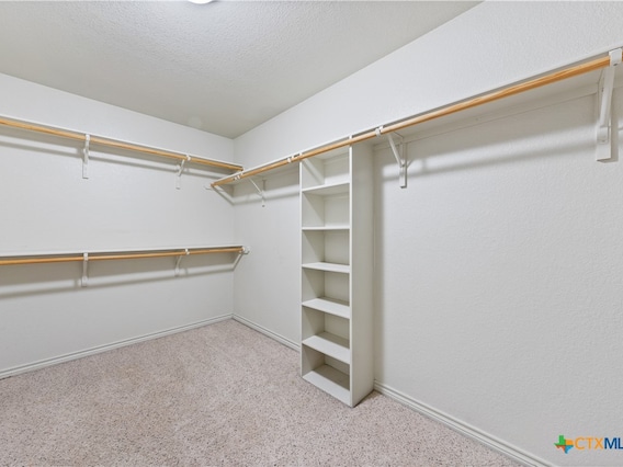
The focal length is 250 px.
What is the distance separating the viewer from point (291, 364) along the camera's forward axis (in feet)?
7.11

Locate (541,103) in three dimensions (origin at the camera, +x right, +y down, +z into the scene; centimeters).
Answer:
(111, -63, 128)

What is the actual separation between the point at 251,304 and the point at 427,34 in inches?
114

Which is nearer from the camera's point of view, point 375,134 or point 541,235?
point 541,235

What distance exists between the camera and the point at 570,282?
1.21 m

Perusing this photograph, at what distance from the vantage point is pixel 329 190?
196 cm

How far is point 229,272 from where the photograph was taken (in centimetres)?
321

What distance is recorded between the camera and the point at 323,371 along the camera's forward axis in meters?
2.06

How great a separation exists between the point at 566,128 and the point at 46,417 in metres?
3.29

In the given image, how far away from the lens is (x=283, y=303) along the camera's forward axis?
2.57m

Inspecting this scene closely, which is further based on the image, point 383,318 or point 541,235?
point 383,318

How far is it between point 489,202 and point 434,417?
4.39 ft

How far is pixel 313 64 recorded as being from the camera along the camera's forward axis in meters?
1.85

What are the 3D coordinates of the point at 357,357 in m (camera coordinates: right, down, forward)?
(0.30, 0.85, 1.71)

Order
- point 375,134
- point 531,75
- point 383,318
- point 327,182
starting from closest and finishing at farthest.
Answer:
point 531,75, point 375,134, point 383,318, point 327,182

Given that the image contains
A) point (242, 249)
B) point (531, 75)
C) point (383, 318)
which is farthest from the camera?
point (242, 249)

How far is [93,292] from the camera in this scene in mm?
2213

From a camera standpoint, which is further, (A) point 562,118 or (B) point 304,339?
(B) point 304,339

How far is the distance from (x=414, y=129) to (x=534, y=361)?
4.59 feet

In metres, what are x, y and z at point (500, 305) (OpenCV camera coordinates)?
(1.00, 0.38, 1.38)

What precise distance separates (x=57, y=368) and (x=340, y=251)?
2.58m

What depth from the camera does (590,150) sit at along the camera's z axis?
1172 millimetres

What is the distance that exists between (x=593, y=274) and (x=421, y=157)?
3.25ft
